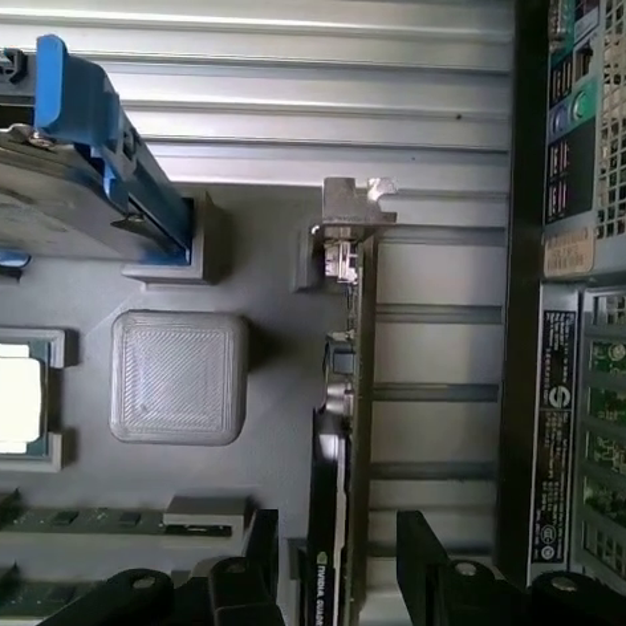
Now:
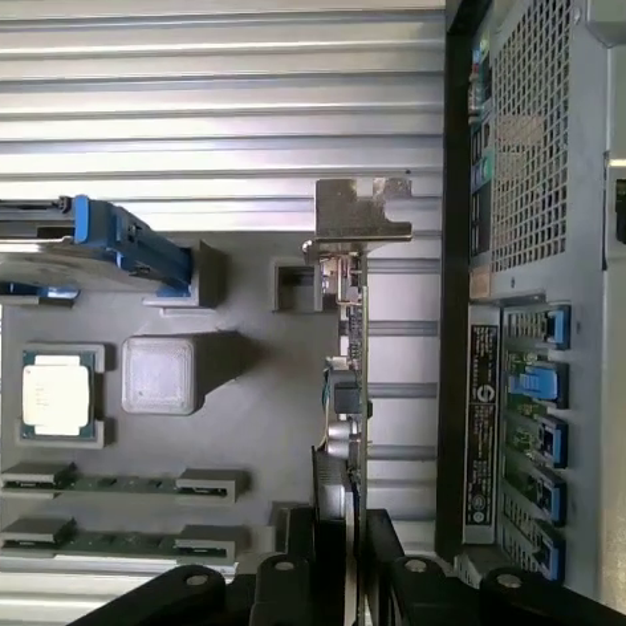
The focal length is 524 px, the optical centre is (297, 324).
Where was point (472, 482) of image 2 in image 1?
[541, 508]
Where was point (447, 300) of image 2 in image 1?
[514, 279]
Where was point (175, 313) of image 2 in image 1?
[162, 290]
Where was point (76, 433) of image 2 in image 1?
[21, 449]
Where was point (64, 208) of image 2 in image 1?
[14, 73]
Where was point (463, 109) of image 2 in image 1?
[542, 33]
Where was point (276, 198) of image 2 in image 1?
[295, 144]
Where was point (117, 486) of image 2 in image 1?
[78, 523]
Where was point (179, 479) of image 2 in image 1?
[167, 514]
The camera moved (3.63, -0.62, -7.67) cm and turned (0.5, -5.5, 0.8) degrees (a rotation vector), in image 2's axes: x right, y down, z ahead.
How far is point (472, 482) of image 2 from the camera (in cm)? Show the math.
Match in image 1: (541, 508)
Lens distortion: small
Without the rotation = (541, 508) rotated by (-0.5, 5.5, -0.8) degrees = (609, 519)
Parallax in x = 609 - 472 = 137 px
Pixels from centre = 609 - 297 = 312 px
Depth = (focal length * move right - pixels from centre * move ahead) / parallax = (524 * 3.63 - 312 * (-7.67)) / 137 = (1902.12 - (-2393.04)) / 137 = 4295.16 / 137 = 31.4 cm
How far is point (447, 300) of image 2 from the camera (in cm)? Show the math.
Match in image 1: (514, 279)
Lens distortion: small
Without the rotation = (514, 279) rotated by (-0.5, 5.5, -0.8) degrees = (575, 278)
Parallax in x = 575 - 447 = 128 px
Pixels from centre = 575 - 297 = 278 px
Depth = (focal length * move right - pixels from centre * move ahead) / parallax = (524 * 3.63 - 278 * (-7.67)) / 128 = (1902.12 - (-2132.26)) / 128 = 4034.38 / 128 = 31.5 cm
